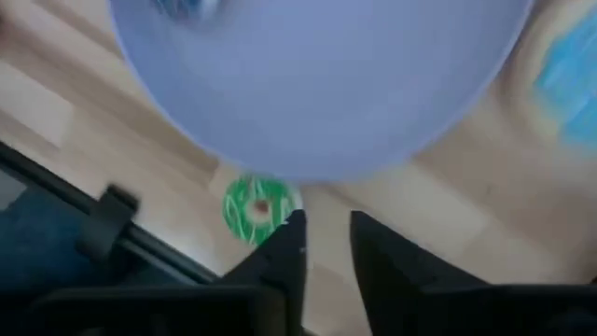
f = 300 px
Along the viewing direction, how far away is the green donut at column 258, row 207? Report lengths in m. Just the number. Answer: 0.180
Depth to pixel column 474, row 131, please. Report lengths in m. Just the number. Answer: 0.168
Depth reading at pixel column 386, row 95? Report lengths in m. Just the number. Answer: 0.152
